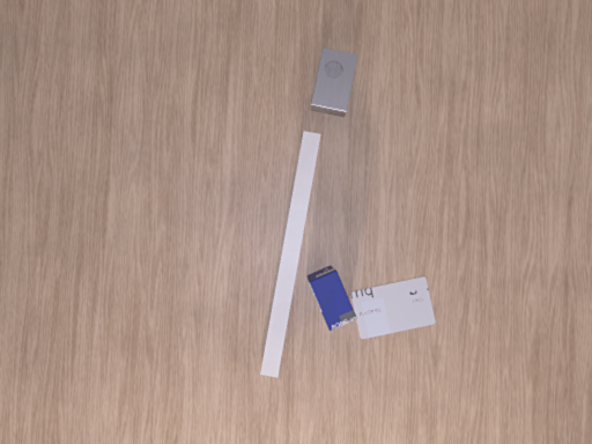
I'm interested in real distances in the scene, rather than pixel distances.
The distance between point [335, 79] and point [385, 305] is 10.1 inches.
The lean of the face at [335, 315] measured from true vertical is 90°.
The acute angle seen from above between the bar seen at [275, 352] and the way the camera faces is 11°.
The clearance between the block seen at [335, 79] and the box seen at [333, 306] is 6.6 inches.
